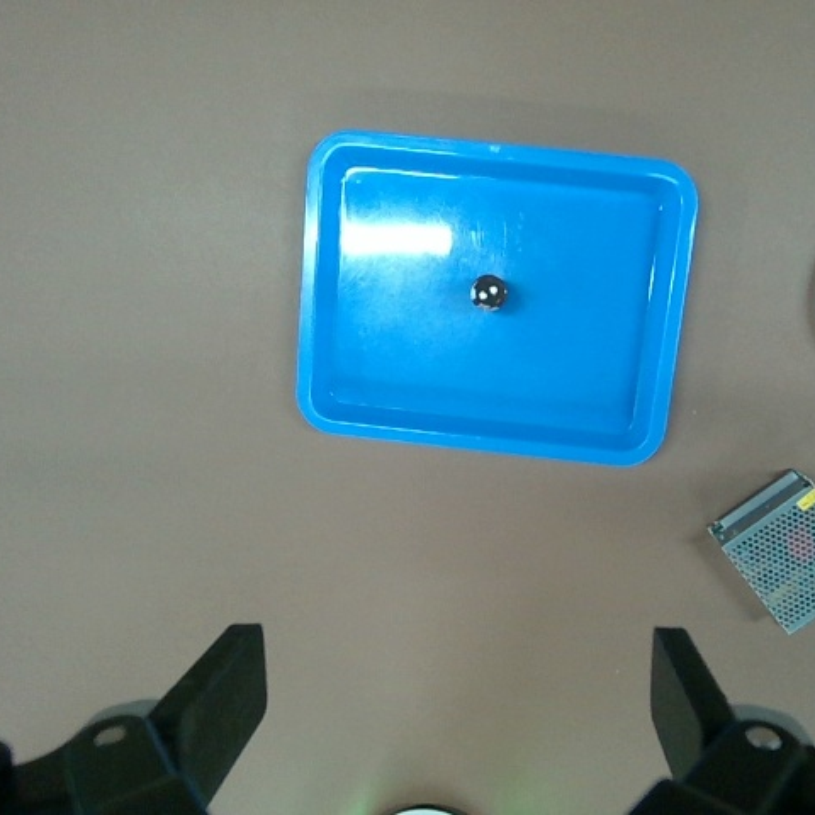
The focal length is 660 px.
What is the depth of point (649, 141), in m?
0.572
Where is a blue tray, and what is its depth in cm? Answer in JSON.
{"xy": [564, 372], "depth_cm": 60.9}
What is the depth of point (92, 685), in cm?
68.7
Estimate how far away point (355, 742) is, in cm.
68.7
